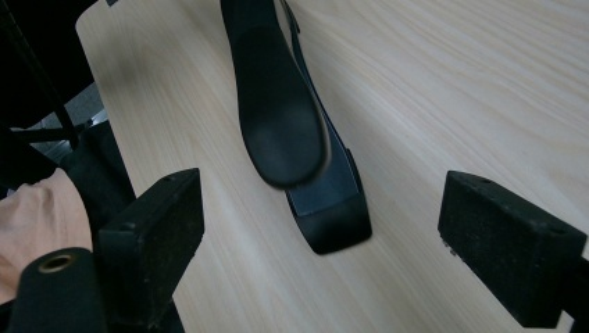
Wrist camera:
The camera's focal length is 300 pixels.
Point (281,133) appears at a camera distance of 119mm.
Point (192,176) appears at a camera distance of 93mm.
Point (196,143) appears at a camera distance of 258mm.
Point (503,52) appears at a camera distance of 204mm.
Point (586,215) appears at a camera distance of 158mm.
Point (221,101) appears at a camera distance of 267mm.
